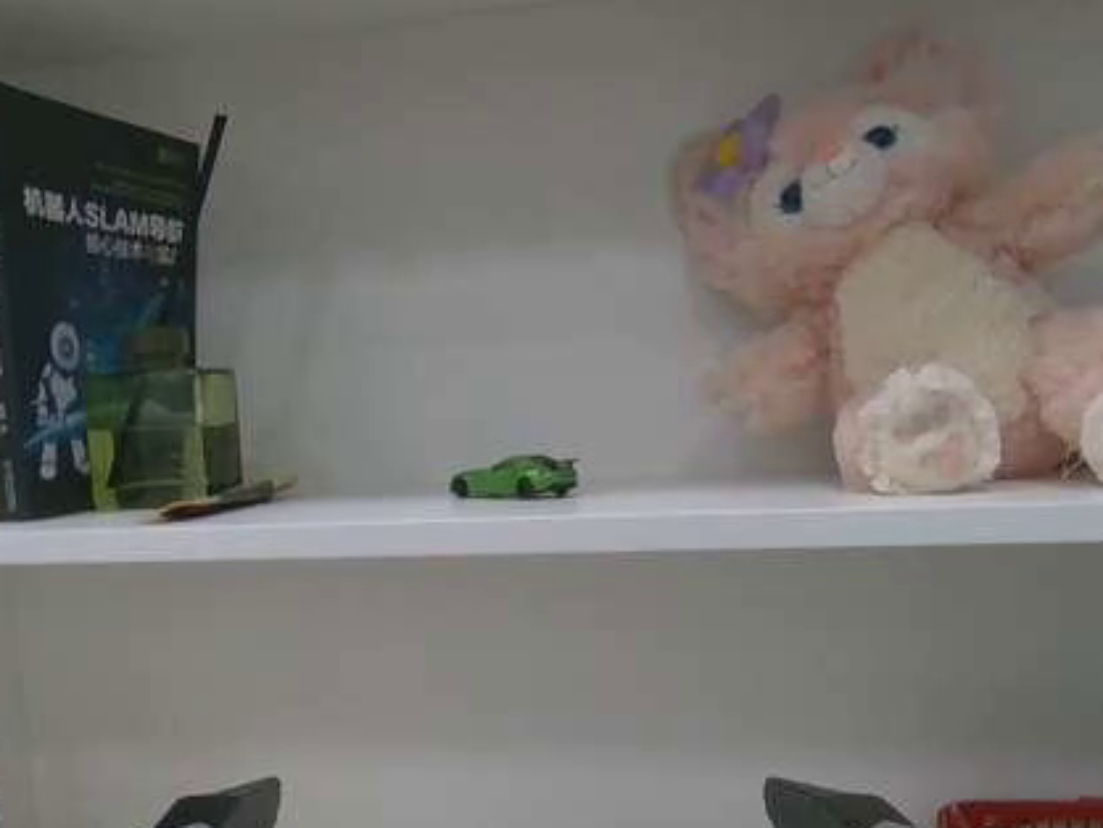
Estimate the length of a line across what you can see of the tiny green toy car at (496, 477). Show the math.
Physical size: about 7.8 cm
Edges: (452, 477), (579, 477)
Apparent size = 579 - 452 = 127 px
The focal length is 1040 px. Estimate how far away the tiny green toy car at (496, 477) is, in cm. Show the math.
Depth = focal length * physical size / apparent size = 1040 * 7.8 / 127 = 63.9 cm
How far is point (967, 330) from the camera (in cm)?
56.5
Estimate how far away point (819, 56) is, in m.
0.67
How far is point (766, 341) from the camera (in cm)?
63.5
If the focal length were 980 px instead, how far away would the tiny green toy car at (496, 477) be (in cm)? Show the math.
Depth = focal length * physical size / apparent size = 980 * 7.8 / 127 = 60.2 cm
